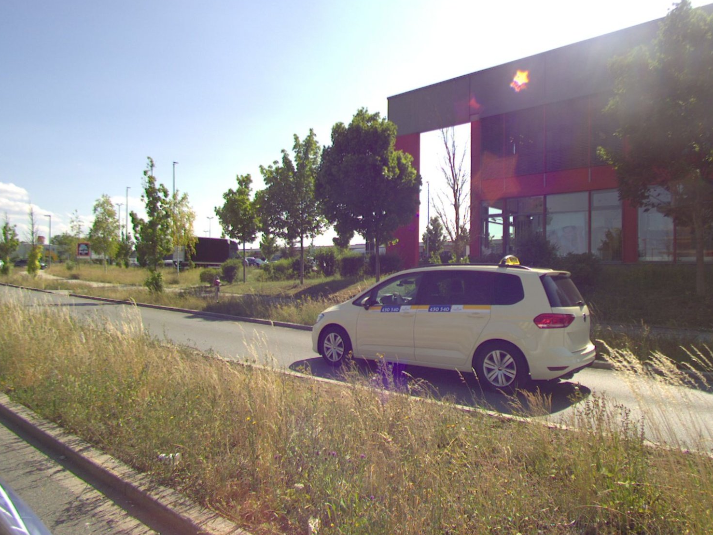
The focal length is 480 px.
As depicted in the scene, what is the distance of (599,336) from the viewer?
5.18 meters

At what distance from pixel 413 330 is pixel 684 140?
1142 centimetres

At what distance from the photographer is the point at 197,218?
36.4 m

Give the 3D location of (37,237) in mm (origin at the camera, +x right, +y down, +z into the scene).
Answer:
(-21466, -1952, 33955)

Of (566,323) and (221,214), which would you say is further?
(221,214)

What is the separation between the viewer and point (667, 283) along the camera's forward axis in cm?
1614

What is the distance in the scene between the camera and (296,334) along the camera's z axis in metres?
12.1

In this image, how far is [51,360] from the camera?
648 cm

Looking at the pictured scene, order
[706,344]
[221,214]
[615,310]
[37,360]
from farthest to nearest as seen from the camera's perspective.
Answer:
[221,214] → [706,344] → [37,360] → [615,310]

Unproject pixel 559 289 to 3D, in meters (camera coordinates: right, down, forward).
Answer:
(2.46, 0.26, 5.69)

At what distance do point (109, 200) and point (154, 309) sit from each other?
30951 millimetres

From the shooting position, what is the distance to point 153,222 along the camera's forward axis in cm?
2155

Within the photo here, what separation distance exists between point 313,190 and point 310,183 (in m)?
0.44

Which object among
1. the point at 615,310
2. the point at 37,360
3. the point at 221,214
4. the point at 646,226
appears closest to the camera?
the point at 615,310

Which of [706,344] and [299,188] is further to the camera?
[299,188]

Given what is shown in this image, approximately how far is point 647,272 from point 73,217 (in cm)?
5591

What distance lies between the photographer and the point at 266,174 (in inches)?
1032

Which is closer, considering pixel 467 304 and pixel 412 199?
pixel 467 304

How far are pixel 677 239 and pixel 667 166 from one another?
510 centimetres

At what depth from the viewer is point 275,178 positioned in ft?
84.2

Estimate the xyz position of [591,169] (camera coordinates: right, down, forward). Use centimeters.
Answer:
(1122, -455, 2226)

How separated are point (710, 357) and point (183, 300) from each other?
17562 mm

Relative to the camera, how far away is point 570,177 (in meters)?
23.0
